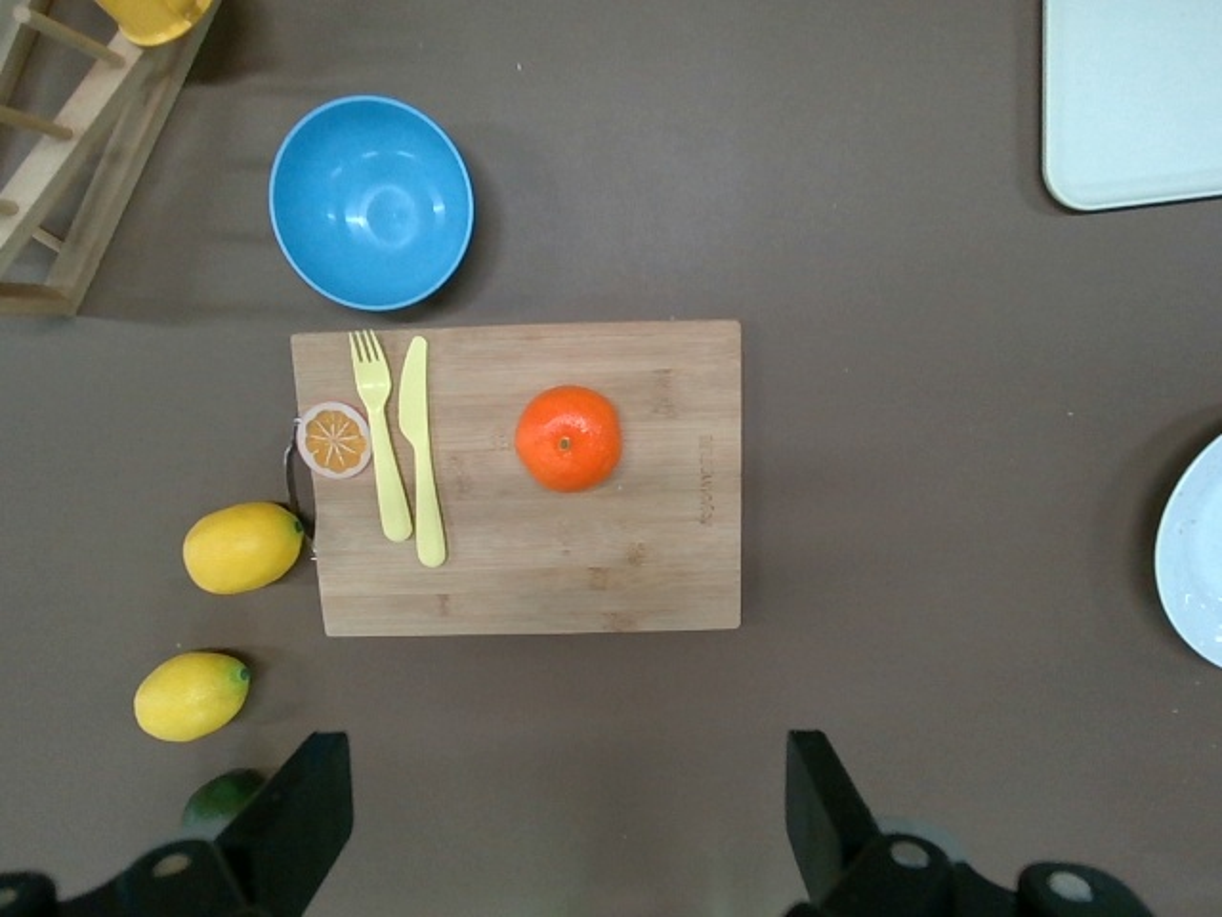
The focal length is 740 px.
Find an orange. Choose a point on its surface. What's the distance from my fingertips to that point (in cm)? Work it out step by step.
Where the fingertips would meet: at (570, 746), depth ≈ 16.4 cm
Orange: at (566, 440), depth ≈ 49.6 cm
Ahead = object depth - fingertip depth = 49.6 - 16.4 = 33.2 cm
Right of the fingertips ≈ -2.4 cm
Down from the fingertips ≈ -8.0 cm
Straight-line distance = sqrt(ahead^2 + right^2 + down^2) = sqrt(33.2^2 + (-2.4)^2 + (-8.0)^2) = 34.2 cm
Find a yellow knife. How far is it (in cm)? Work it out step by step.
Location: (413, 383)
Edges: (409, 347), (430, 566)
Apparent size = sqrt((430 - 409)^2 + (566 - 347)^2) = 220 px
Physical size ≈ 16.5 cm
Distance from the camera = focal length * physical size / apparent size = 740 * 16.5 / 220 = 55.5 cm
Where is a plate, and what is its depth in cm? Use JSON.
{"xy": [1190, 530], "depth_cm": 56.4}
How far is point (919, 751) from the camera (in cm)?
61.0
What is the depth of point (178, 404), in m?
0.56
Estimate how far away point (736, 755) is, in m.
0.61
